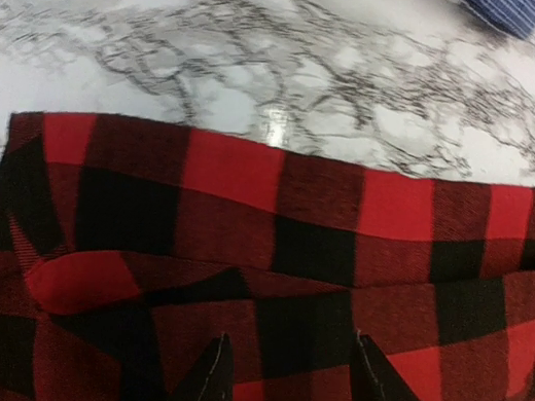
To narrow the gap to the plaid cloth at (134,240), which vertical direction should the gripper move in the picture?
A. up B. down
A
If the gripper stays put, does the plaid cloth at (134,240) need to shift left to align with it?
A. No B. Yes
A
